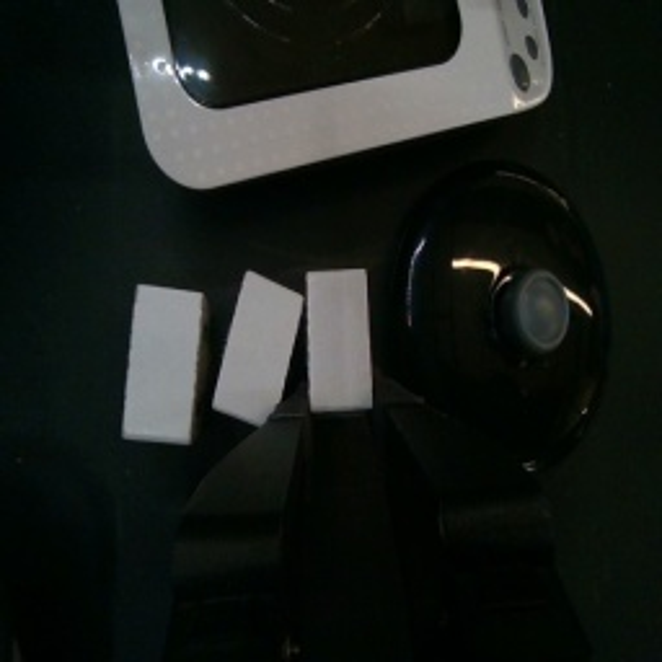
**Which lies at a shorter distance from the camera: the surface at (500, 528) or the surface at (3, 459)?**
The surface at (500, 528)

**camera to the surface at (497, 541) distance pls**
Approximately 72 mm

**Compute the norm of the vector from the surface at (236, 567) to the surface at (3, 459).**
Approximately 109 mm

